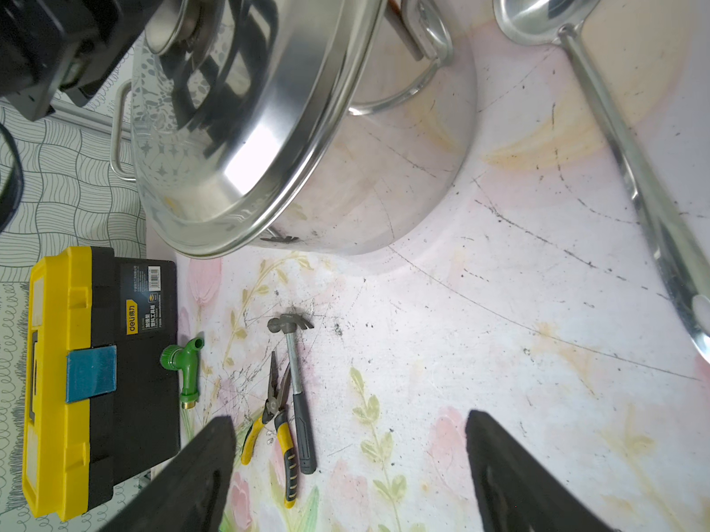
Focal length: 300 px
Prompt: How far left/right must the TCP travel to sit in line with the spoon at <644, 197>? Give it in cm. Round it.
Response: Right: 19 cm.

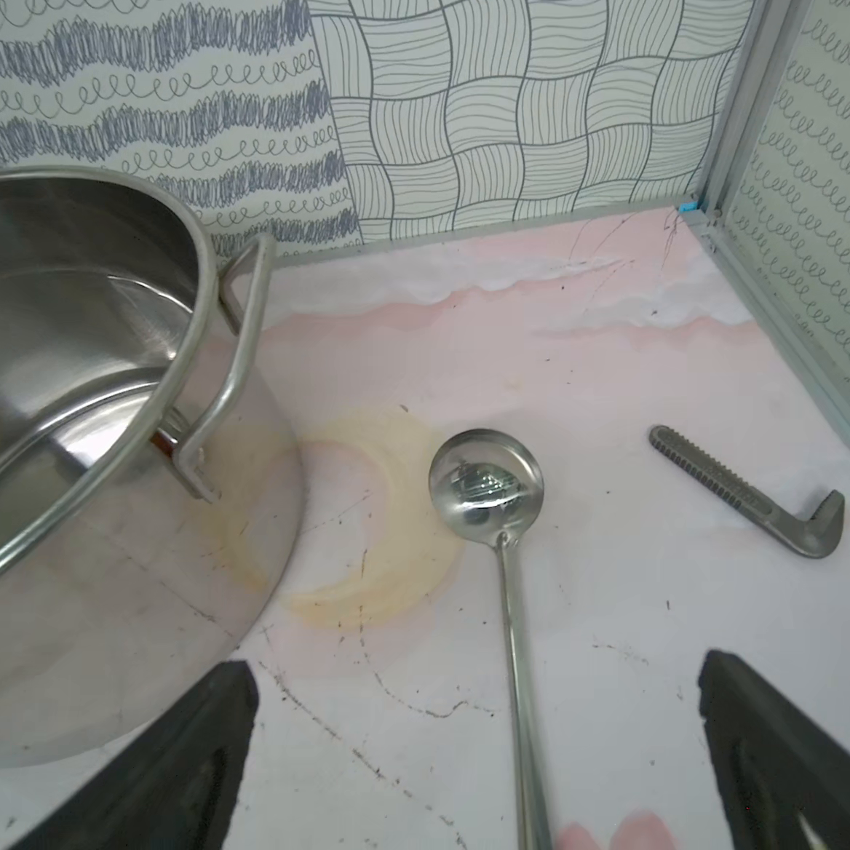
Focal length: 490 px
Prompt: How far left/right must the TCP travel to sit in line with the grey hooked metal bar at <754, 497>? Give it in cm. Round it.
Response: Right: 18 cm.

